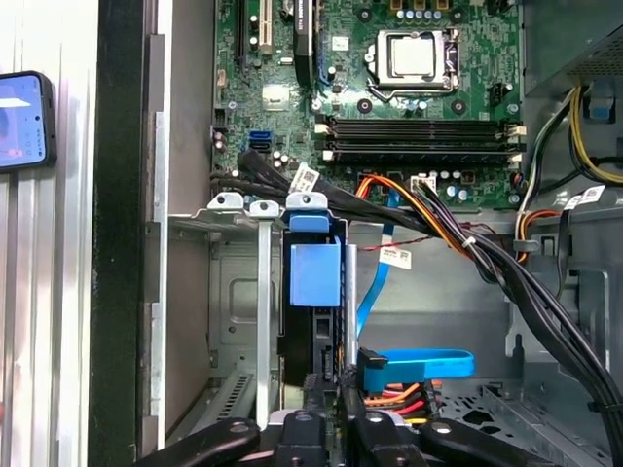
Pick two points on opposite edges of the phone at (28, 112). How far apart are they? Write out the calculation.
Actual span ≈ 7.8 cm
Opposite edges: (28, 71), (28, 166)
Span in pixels = 166 - 71 = 95 px
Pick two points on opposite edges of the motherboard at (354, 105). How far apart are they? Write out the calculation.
Actual span ≈ 24.1 cm
Opposite edges: (215, 105), (520, 105)
Span in pixels = 520 - 215 = 305 px
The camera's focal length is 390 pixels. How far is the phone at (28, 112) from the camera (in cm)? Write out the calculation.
Depth = focal length * actual span / span in pixels = 390 * 7.8 / 95 = 32.0 cm
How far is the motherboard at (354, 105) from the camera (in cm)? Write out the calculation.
Depth = focal length * actual span / span in pixels = 390 * 24.1 / 305 = 30.8 cm
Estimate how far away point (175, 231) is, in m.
0.228
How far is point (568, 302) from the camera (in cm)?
30.6
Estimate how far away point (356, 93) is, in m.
0.305
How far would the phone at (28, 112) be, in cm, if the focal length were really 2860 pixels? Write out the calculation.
Depth = focal length * actual span / span in pixels = 2860 * 7.8 / 95 = 234.8 cm
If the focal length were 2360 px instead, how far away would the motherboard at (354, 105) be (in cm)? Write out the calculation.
Depth = focal length * actual span / span in pixels = 2360 * 24.1 / 305 = 186.5 cm
